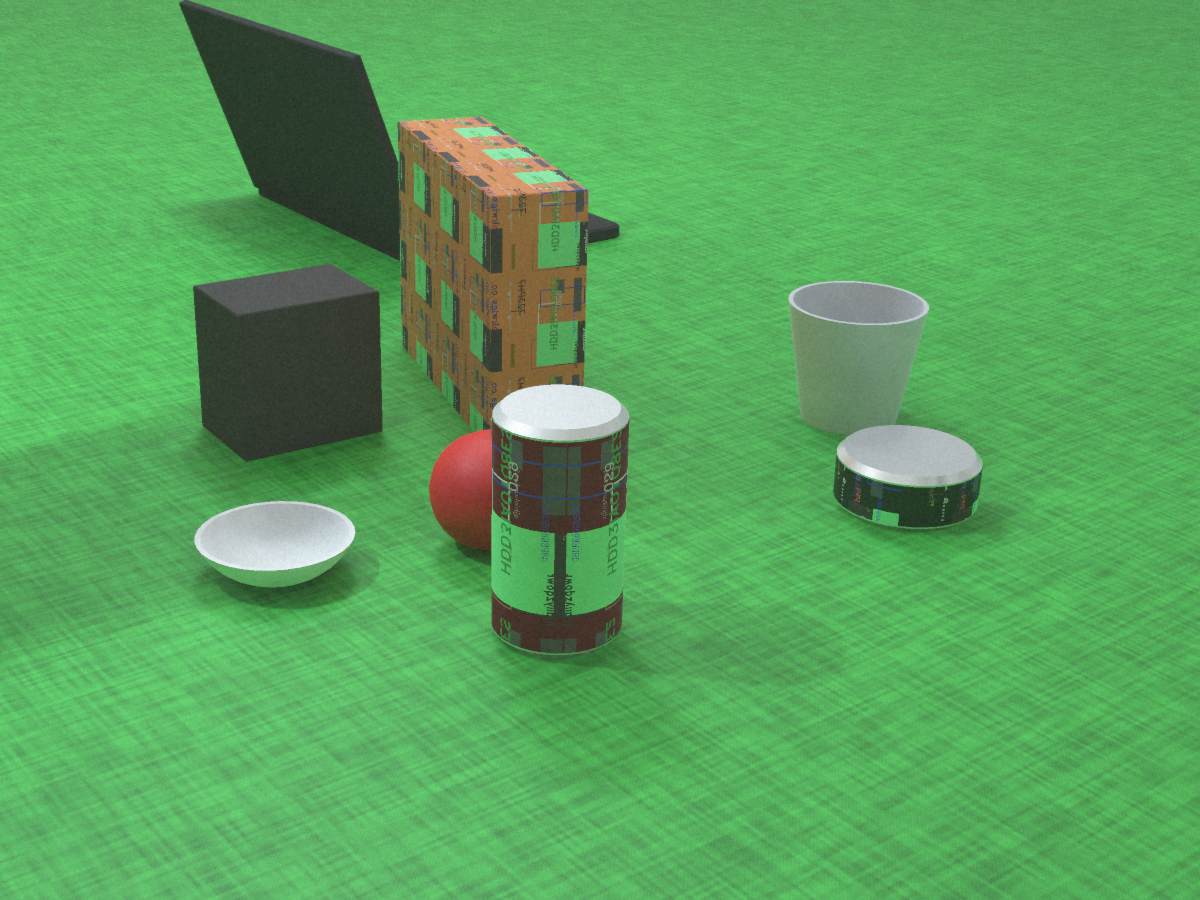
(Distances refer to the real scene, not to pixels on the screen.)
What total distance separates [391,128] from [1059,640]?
1.209 meters

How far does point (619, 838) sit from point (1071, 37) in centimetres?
213.1

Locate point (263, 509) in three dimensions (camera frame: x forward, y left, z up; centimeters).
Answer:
(95.7, 18.6, -3.3)

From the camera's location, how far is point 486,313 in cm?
105.7

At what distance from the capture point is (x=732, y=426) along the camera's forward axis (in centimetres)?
113.7

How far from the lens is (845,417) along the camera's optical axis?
1123 mm

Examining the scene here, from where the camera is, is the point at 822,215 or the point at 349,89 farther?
the point at 822,215

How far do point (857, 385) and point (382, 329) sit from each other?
0.379m

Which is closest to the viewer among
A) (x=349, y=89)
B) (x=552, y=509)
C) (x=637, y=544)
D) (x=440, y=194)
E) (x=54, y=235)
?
(x=552, y=509)

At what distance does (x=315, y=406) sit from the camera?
107.7 centimetres

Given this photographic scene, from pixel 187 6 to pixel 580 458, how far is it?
88.3 cm

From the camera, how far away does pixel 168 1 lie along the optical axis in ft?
8.717

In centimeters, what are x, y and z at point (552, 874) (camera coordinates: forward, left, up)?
(69.5, 1.9, -17.0)

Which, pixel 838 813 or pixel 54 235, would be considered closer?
pixel 838 813

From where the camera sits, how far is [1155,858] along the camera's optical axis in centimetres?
71.6

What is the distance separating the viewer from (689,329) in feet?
4.308

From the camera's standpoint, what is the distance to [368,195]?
1430mm

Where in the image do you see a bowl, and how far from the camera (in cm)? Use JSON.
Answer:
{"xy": [275, 542], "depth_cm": 95.2}

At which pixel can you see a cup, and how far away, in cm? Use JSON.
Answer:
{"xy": [854, 356], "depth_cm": 109.8}
